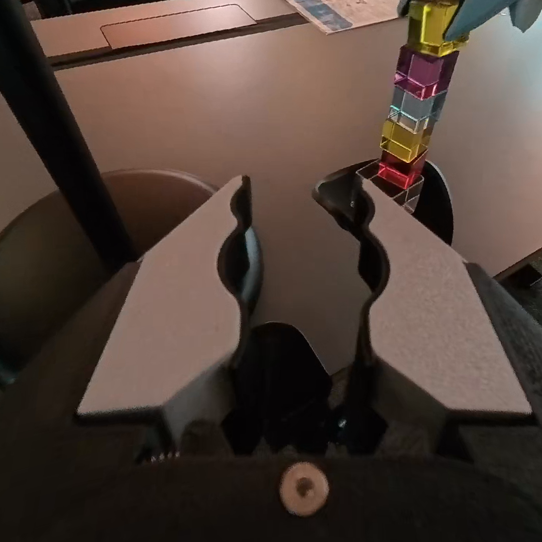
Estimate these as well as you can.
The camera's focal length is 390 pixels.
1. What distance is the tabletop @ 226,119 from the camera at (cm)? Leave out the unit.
51.1
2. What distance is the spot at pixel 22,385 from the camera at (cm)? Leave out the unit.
7.4
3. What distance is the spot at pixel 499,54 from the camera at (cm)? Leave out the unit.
60.6
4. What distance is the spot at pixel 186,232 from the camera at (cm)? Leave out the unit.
10.7
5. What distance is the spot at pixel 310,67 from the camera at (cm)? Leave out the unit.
58.6
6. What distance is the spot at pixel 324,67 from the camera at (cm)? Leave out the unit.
58.5
